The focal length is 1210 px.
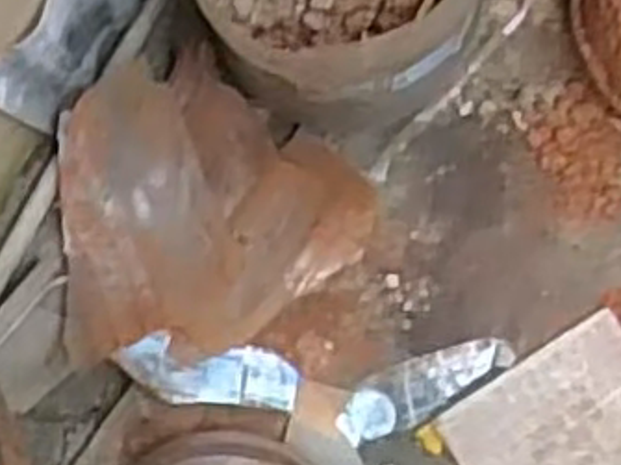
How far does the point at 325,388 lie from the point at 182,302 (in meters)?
0.16

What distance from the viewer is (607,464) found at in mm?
1197

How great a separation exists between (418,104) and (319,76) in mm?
274

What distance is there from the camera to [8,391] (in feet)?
3.79

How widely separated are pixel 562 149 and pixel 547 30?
0.385ft

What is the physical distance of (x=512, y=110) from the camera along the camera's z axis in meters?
1.20

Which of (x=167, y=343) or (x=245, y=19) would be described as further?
(x=167, y=343)

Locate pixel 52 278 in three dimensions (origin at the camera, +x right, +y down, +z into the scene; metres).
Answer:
(-0.249, 0.045, 1.157)

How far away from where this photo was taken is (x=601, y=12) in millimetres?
1119

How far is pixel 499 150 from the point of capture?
1.20 meters

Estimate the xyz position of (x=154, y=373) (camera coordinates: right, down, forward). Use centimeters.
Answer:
(-14.5, 13.0, 112.5)

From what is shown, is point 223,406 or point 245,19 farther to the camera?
point 223,406

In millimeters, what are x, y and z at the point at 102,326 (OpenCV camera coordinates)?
(-196, 89, 1137)

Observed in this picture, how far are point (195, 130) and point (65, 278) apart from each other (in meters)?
0.19

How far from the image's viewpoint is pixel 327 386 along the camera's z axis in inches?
46.75

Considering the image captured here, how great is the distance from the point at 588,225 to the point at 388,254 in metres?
0.20

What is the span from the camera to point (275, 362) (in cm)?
117.2

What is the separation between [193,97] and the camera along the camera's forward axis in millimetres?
1158

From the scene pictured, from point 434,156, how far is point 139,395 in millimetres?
370

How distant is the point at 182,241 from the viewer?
1155 mm
